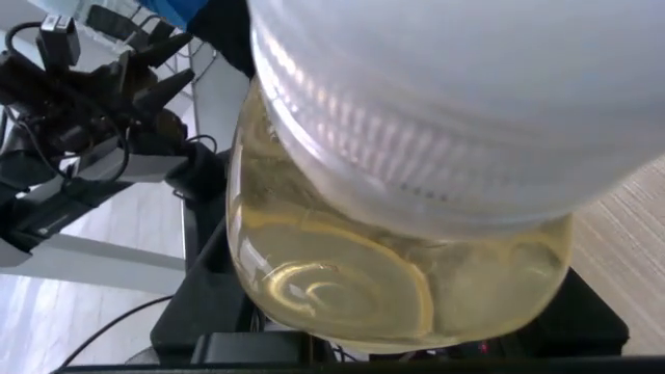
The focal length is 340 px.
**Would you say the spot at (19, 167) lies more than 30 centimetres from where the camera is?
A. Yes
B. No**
A

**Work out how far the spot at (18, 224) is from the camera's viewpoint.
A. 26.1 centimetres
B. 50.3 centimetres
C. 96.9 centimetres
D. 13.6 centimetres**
B

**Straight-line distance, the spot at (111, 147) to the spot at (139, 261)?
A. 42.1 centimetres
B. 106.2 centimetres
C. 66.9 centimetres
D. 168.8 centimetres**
D

